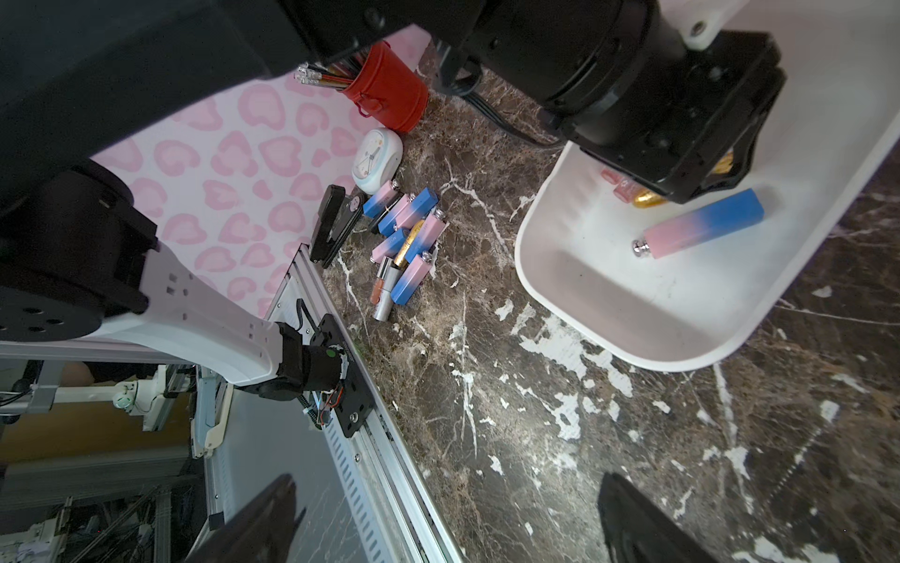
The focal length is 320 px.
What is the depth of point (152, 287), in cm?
23.0
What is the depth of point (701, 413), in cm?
22.9
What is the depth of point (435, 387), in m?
0.387
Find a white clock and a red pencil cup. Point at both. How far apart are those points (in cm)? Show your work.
White clock: pixel (376, 161), depth ≈ 51.6 cm
Red pencil cup: pixel (389, 95), depth ≈ 48.0 cm
Offset in the image plane ≈ 8.5 cm
Depth offset = 51.6 - 48.0 = 3.6 cm
Total distance = sqrt(offset in the image plane^2 + depth offset^2) = sqrt(8.5^2 + 3.6^2) = 9.2 cm
